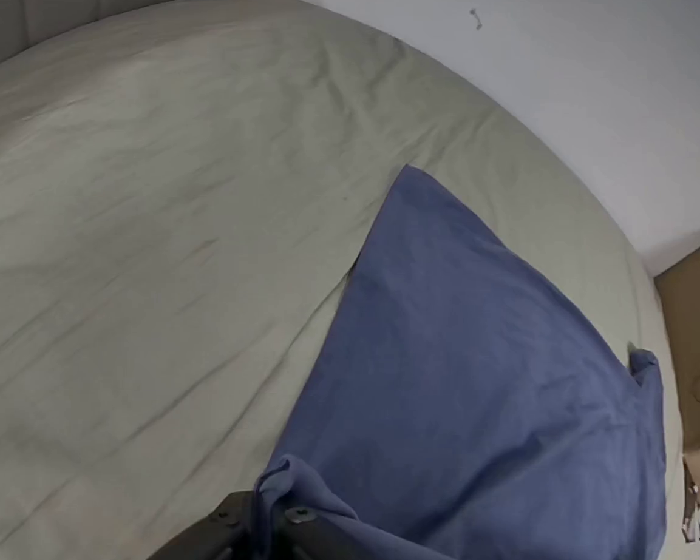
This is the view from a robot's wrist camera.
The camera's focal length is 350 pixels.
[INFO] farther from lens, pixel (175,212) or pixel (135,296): Pixel (175,212).
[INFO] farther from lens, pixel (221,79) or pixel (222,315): Pixel (221,79).
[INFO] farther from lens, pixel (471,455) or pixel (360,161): Pixel (360,161).
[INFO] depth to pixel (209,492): 14 cm.
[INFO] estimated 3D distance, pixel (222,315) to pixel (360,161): 22 cm.
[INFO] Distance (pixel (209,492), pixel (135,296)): 12 cm.
